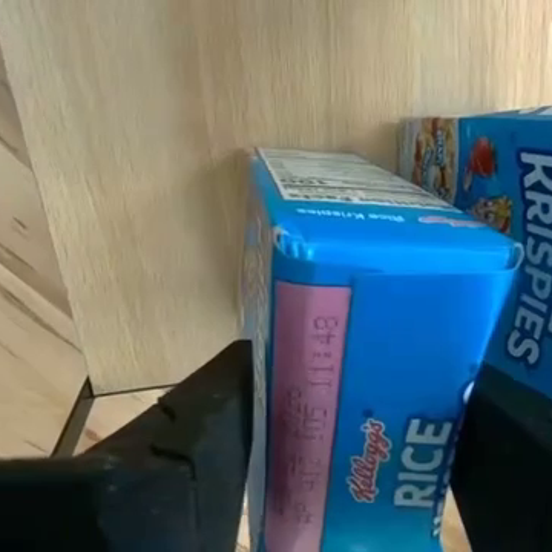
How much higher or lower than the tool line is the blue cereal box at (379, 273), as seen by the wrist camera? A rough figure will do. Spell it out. Three centimetres up
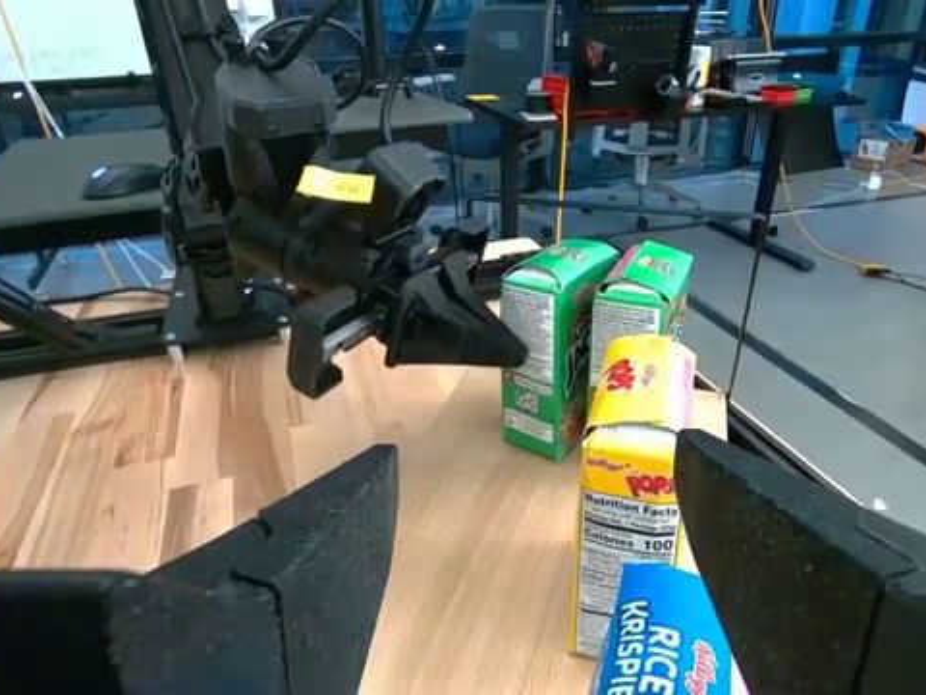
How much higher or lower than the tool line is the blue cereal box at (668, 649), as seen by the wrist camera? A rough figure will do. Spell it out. Six centimetres down
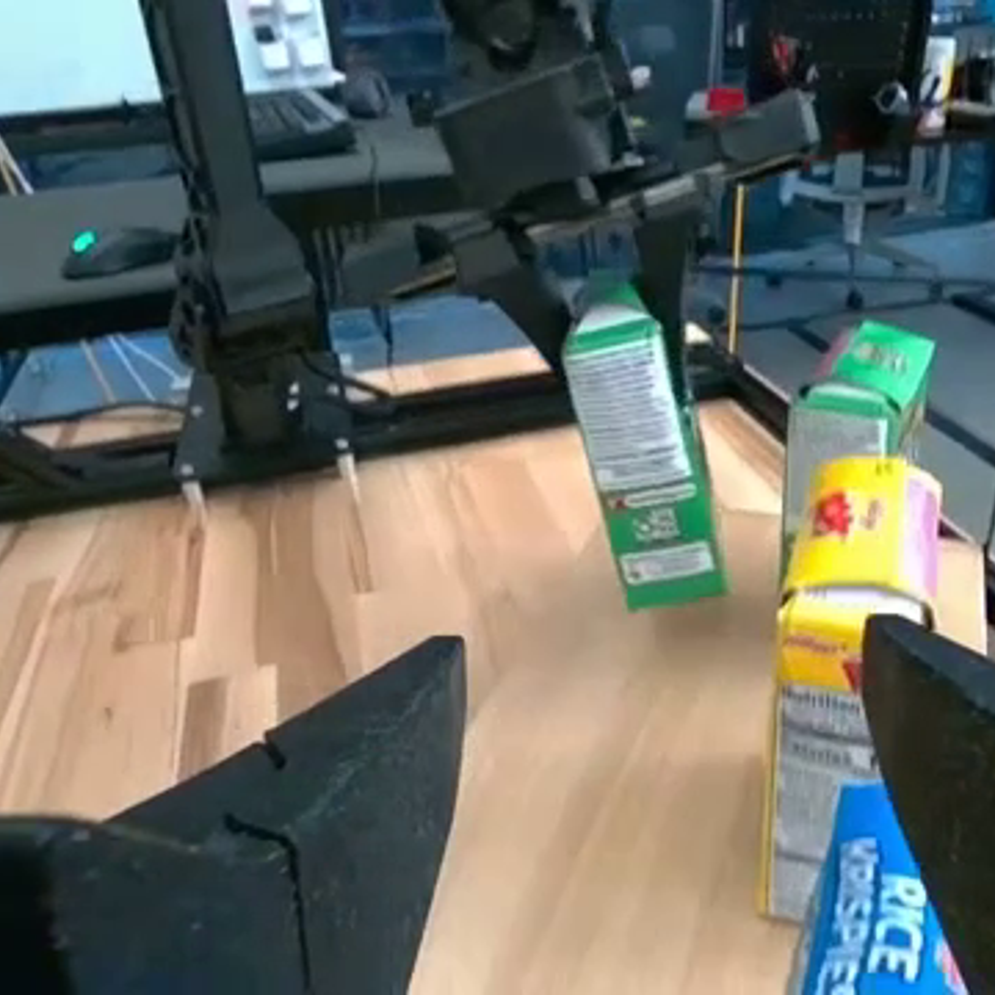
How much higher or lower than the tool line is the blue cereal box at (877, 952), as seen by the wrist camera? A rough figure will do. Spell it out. Five centimetres down
